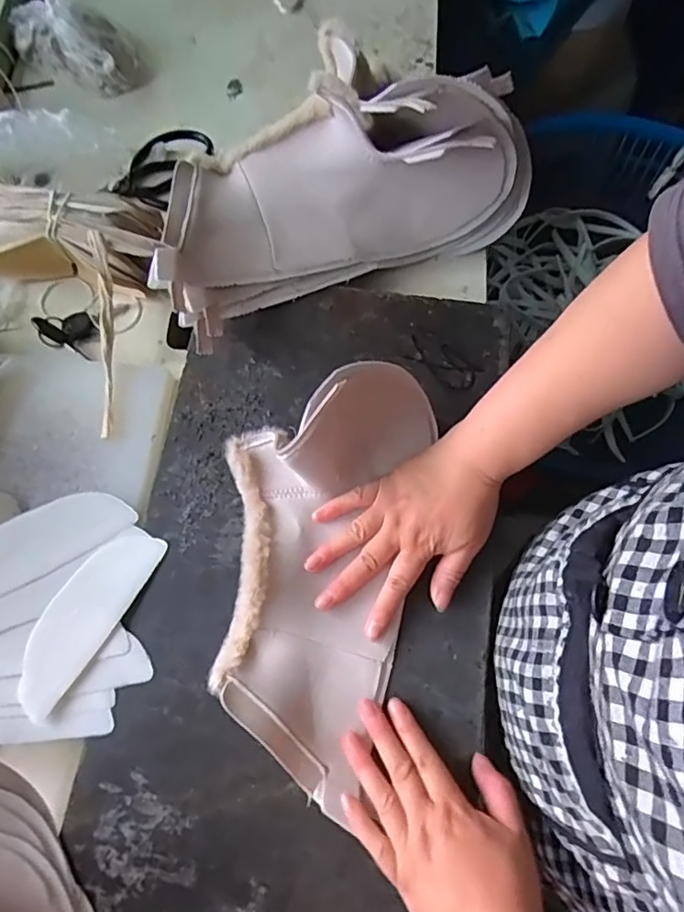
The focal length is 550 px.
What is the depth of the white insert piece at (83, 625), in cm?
43.5
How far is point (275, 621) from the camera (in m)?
0.377
